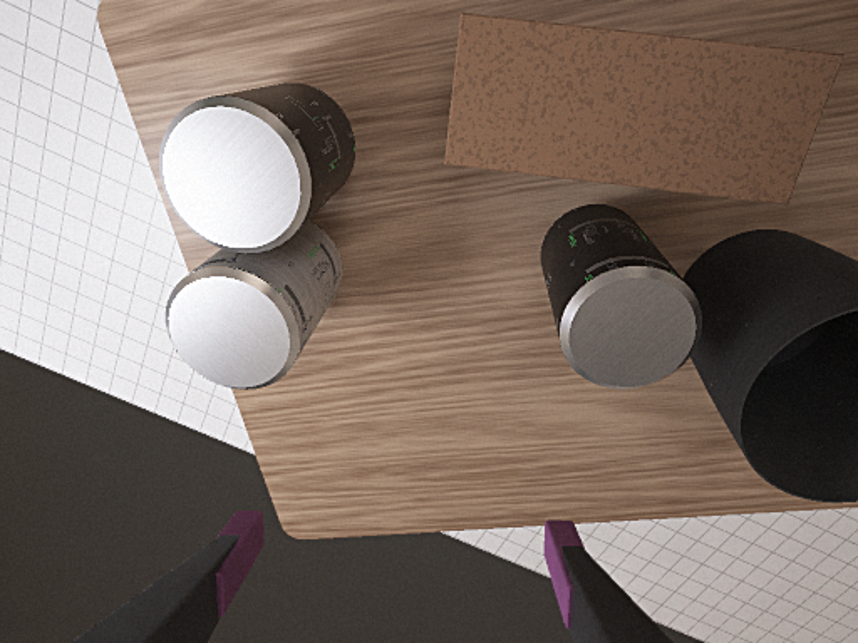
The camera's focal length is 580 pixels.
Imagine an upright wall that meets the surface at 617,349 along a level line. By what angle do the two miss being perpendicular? Roughly 0 degrees
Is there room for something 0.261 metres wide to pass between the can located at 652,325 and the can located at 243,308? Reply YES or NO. NO
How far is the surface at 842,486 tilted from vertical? Roughly 0 degrees
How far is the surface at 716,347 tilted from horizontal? Roughly 88 degrees
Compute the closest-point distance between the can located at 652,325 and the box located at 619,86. Roughly 0.034 metres
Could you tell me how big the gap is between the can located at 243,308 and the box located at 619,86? Roughly 0.109 metres
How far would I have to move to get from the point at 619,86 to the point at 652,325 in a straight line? Roughly 0.107 metres
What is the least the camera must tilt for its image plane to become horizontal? Roughly 26 degrees
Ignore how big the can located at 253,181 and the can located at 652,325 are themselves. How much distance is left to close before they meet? Roughly 0.131 metres
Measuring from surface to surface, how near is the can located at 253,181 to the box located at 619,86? Roughly 0.064 metres
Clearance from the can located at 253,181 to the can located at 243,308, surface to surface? Roughly 0.009 metres
